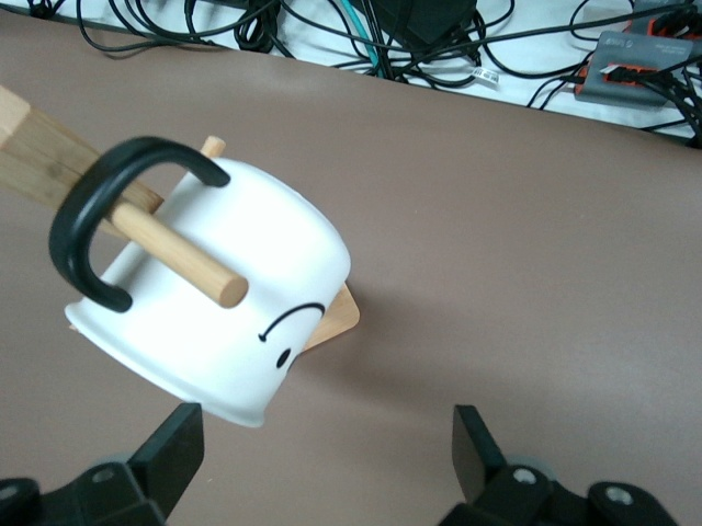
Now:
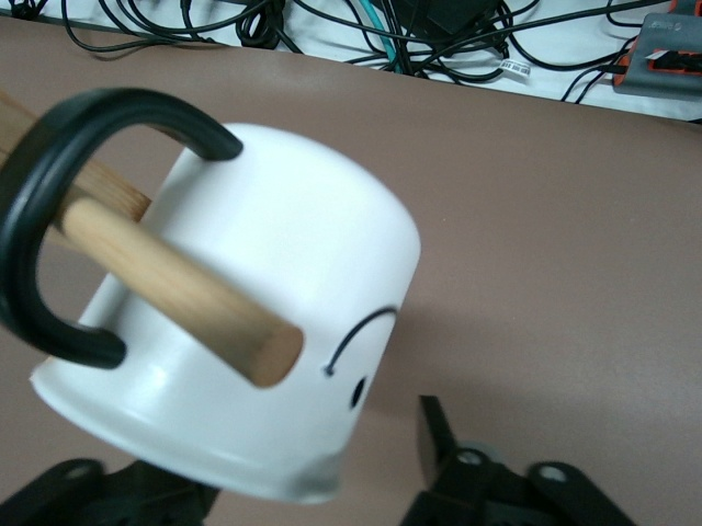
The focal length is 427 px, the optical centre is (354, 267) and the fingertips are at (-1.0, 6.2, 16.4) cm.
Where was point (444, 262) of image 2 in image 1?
[414, 249]
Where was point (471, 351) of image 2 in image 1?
[435, 327]
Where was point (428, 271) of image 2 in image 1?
[399, 256]
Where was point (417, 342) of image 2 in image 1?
[388, 318]
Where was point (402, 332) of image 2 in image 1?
[374, 309]
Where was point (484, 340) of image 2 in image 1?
[446, 318]
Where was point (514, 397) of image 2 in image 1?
[471, 368]
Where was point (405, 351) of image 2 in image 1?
[377, 325]
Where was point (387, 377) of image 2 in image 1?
[361, 348]
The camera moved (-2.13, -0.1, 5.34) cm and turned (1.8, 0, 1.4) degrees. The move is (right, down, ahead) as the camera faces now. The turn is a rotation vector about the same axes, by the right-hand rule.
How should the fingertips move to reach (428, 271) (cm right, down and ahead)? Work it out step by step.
In image 1: (399, 256)
Lens distortion: small
With the camera's turn undone = (399, 256) rotated by (-1.8, 0, -1.4) degrees = (399, 268)
Parallax in x = 399 - 428 = -29 px
Pixels from centre = 399 - 354 = 45 px
Depth = (focal length * move right - pixels from centre * move ahead) / parallax = (427 * (-2.13) - 45 * 5.34) / (-29) = (-909.51 - 240.3) / (-29) = -1149.81 / (-29) = 39.6 cm
Right of the camera = (x - centre x) * depth / focal length = (428 - 354) * 39.6 / 427 = 6.9 cm
Down from the camera = (y - centre y) * depth / focal length = (271 - 267) * 39.6 / 427 = 0.4 cm
From the fingertips = (right, down, depth) - fingertips = (6.9, 0.4, 39.6) - (-1.0, 6.2, 16.4) = (7.9, -5.8, 23.2) cm
Between the fingers? no
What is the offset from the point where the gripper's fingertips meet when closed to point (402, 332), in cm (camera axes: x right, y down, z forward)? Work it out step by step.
In image 1: (374, 309)
Lens distortion: small
With the camera's turn undone = (374, 309) rotated by (-1.8, 0, -1.4) degrees = (375, 322)
Parallax in x = 375 - 402 = -27 px
Pixels from centre = 375 - 354 = 21 px
Depth = (focal length * move right - pixels from centre * move ahead) / parallax = (427 * (-2.13) - 21 * 5.34) / (-27) = (-909.51 - 112.14) / (-27) = -1021.65 / (-27) = 37.8 cm
Right of the camera = (x - centre x) * depth / focal length = (402 - 354) * 37.8 / 427 = 4.2 cm
Down from the camera = (y - centre y) * depth / focal length = (332 - 267) * 37.8 / 427 = 5.8 cm
From the fingertips = (right, down, depth) - fingertips = (4.2, 5.8, 37.8) - (-1.0, 6.2, 16.4) = (5.2, -0.4, 21.4) cm
Between the fingers? no
